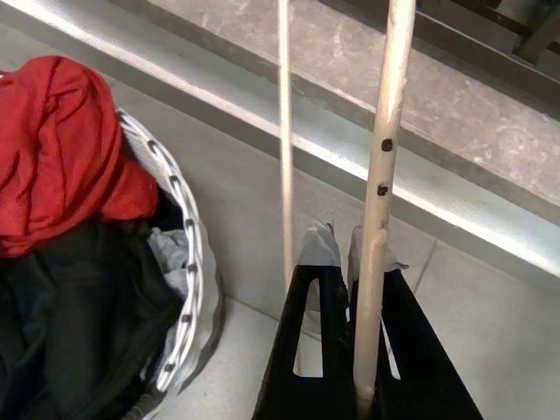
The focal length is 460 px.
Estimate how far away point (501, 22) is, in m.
0.438
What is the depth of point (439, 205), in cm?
64.7
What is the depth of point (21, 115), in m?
0.324
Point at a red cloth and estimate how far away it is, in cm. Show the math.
Location: (59, 178)
Endpoints: (30, 60), (77, 224)
Size in the image = √((77 − 30)² + (224 − 60)²) = 171 px
True size ≈ 12.6 cm
Distance from the camera = focal length × true size ÷ size in the image = 460 × 12.6 ÷ 171 = 33.9 cm
